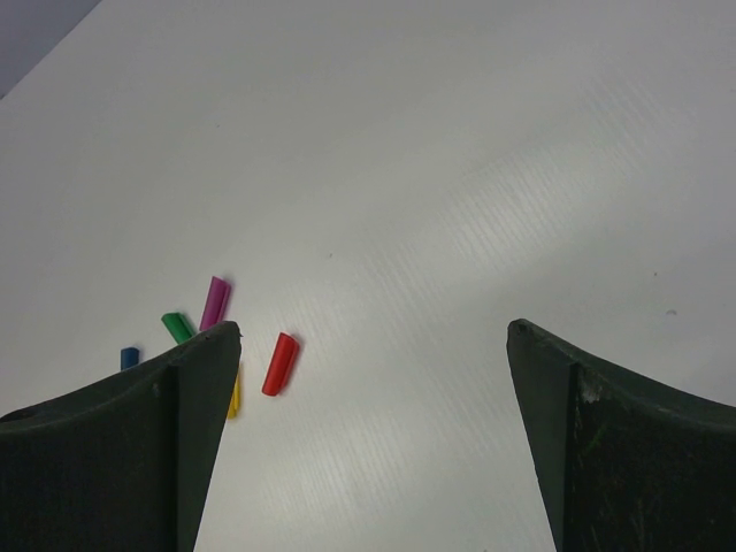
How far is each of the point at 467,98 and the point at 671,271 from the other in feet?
0.516

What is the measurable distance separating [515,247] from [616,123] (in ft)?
0.289

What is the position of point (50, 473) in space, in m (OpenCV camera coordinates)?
(-0.047, 0.027, 0.064)

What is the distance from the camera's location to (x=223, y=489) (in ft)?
1.007

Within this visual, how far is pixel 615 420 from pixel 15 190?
1.952 feet

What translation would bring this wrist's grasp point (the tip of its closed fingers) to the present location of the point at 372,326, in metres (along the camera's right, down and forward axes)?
(-0.001, 0.012, 0.136)

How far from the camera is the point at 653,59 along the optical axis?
24.8 centimetres

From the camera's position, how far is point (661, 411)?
73 mm

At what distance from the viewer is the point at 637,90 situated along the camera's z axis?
0.815 feet

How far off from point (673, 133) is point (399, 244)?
6.36 inches

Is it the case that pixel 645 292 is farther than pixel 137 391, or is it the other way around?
pixel 645 292

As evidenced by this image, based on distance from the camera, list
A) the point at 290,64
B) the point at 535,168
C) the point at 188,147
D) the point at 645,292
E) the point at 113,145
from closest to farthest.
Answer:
1. the point at 645,292
2. the point at 535,168
3. the point at 290,64
4. the point at 188,147
5. the point at 113,145

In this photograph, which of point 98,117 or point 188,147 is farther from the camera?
point 98,117

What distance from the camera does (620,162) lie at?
245 mm

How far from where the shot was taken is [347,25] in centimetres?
33.7

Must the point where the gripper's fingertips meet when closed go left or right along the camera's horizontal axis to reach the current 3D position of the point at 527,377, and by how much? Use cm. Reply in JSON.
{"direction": "right", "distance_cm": 4.5}

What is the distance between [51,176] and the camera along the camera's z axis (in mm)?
455

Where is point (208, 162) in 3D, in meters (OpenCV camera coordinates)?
(-0.137, -0.098, 0.369)

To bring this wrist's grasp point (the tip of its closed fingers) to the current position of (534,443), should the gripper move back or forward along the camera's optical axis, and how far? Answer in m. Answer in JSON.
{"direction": "back", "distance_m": 0.024}

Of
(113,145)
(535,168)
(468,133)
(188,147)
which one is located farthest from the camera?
(113,145)

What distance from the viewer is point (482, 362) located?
0.255m

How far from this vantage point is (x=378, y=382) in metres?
0.277

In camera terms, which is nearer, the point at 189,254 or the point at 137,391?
the point at 137,391

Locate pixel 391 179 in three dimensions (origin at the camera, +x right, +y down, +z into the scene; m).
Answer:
(0.011, -0.068, 0.299)

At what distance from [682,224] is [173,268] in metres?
0.348

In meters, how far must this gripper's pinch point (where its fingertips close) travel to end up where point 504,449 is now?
0.138

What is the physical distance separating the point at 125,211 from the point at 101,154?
77 millimetres
